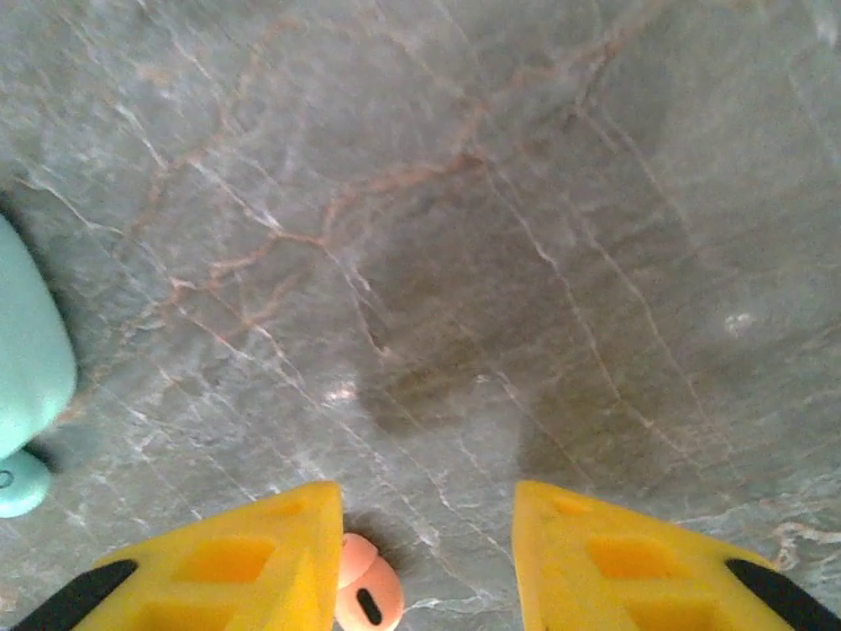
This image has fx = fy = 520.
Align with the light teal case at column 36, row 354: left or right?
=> Left, judging by the image.
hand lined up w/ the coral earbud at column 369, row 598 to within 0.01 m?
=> No.
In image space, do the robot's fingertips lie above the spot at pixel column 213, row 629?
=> Yes.
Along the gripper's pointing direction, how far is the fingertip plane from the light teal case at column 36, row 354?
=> Something like 2 cm.
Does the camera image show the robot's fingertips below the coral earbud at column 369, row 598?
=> No.
